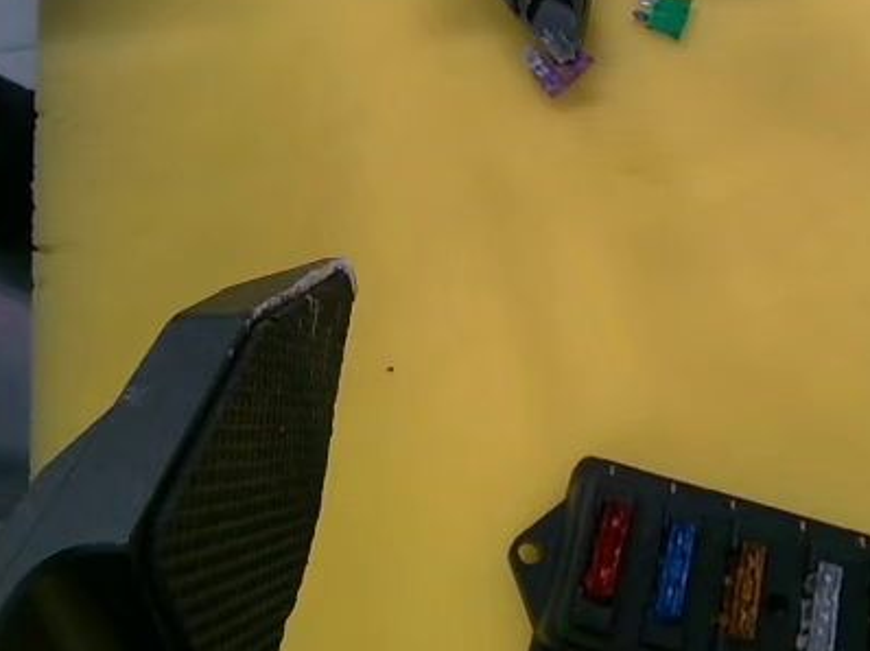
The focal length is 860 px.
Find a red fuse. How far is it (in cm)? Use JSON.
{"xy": [604, 569], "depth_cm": 17.8}
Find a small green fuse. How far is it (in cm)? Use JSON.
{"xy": [663, 12], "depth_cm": 28.7}
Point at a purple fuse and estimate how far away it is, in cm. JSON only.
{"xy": [556, 77], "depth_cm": 26.5}
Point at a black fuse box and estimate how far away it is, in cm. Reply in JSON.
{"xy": [687, 606], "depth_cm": 17.5}
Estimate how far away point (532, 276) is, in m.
0.236
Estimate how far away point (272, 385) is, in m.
0.077
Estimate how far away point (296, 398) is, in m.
0.083
